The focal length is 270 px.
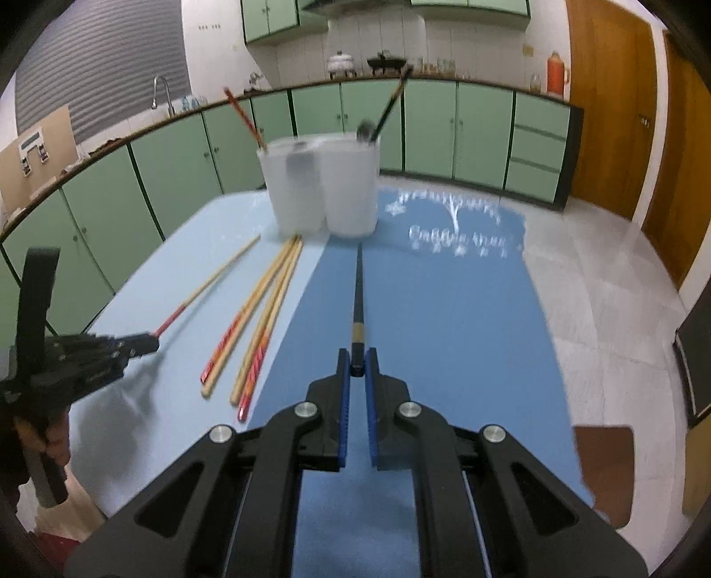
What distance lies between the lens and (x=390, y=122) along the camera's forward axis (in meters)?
1.63

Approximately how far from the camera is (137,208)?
1.07m

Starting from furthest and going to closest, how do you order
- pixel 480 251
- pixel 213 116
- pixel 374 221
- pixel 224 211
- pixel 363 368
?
1. pixel 213 116
2. pixel 224 211
3. pixel 374 221
4. pixel 480 251
5. pixel 363 368

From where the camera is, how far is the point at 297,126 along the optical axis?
195.4cm

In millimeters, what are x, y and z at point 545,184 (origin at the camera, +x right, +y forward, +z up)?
(1246, 1389, 708)

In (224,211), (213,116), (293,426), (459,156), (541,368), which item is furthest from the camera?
(459,156)

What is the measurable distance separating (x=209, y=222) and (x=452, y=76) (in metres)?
1.71

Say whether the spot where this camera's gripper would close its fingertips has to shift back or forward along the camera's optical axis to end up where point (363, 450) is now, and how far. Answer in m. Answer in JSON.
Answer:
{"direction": "forward", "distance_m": 0.033}

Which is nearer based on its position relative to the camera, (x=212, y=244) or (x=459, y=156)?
(x=212, y=244)

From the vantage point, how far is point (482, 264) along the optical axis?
297 mm

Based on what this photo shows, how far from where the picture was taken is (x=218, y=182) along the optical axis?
1479 mm

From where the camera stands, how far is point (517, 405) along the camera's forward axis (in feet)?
0.56

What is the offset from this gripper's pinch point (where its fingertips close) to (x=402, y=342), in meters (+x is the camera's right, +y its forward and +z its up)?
(0.038, 0.098, -0.007)

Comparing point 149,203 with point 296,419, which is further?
point 149,203

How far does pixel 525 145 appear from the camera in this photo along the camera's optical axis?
1.30 metres

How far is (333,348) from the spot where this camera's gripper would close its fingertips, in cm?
10.2

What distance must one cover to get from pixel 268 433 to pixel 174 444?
177 millimetres

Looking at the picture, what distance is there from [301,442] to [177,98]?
7.893ft

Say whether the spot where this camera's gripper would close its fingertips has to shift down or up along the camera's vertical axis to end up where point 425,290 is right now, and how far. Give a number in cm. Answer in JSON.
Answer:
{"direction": "up", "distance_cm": 3.7}

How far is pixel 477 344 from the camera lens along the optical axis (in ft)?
0.72

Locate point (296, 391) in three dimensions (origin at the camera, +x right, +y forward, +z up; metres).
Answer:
(-0.047, 0.198, -0.078)

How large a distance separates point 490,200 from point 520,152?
40.2 centimetres

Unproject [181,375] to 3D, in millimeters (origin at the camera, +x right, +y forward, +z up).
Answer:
(-164, 208, -79)

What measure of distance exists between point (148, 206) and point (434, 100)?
183.7 cm

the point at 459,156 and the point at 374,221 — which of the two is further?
the point at 459,156

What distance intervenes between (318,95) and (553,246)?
75.45 inches

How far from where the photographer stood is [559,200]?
139.2 cm
